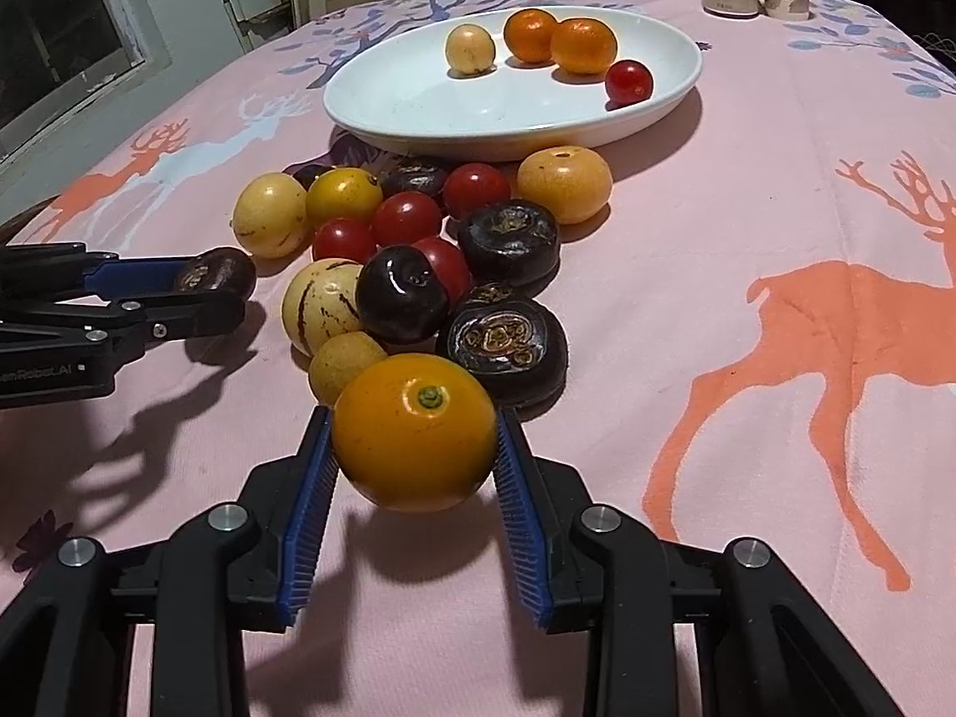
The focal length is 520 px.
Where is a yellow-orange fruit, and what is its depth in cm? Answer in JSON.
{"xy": [415, 446], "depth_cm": 9.6}
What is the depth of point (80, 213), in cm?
38.9
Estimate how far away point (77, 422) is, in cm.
20.1
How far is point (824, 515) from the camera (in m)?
0.101
